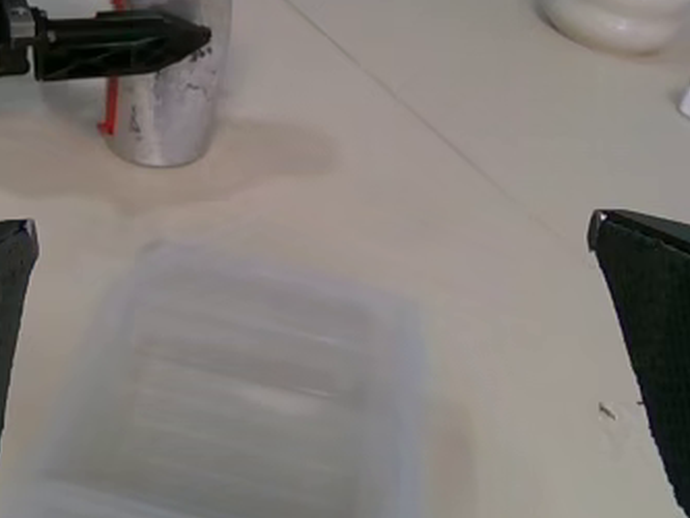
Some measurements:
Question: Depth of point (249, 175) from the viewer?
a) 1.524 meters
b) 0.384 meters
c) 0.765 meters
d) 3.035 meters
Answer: b

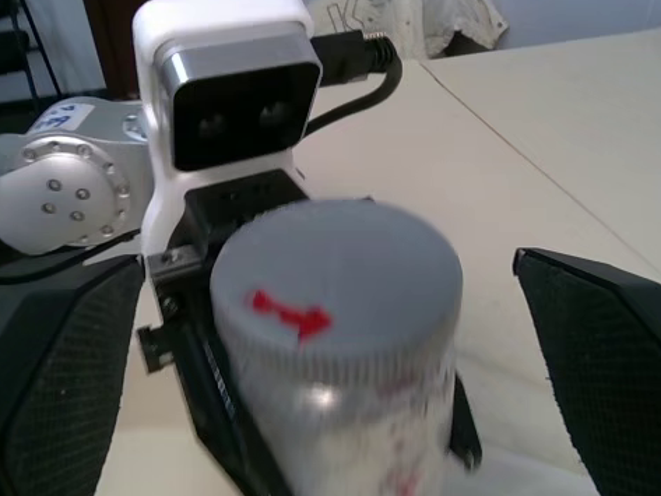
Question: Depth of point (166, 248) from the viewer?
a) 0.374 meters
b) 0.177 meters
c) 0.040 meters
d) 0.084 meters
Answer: b

